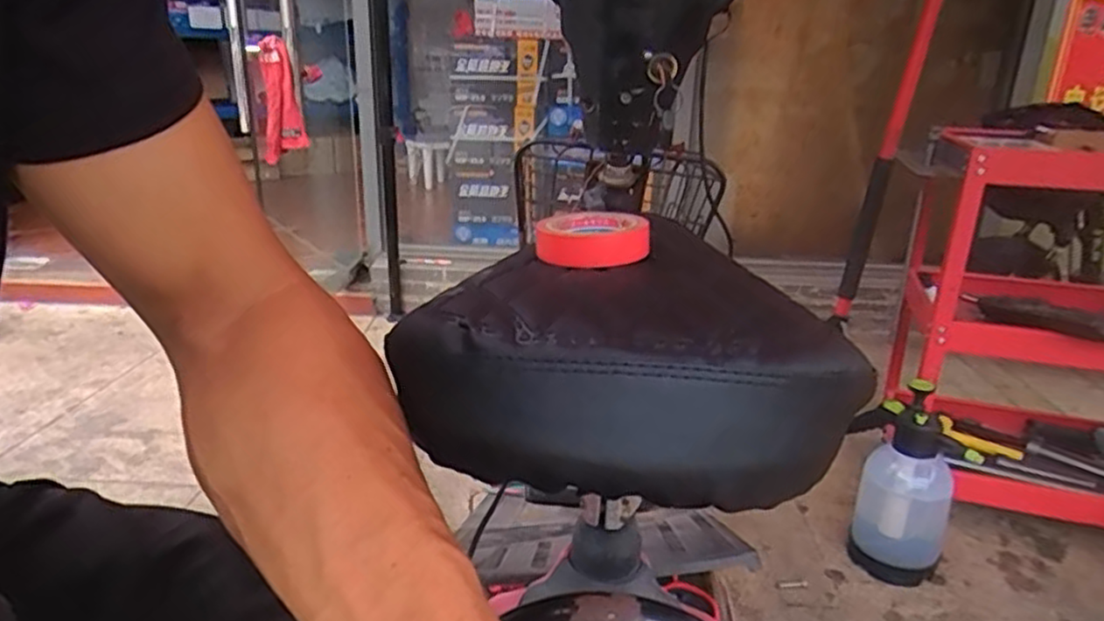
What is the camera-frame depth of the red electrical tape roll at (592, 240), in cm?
35.0
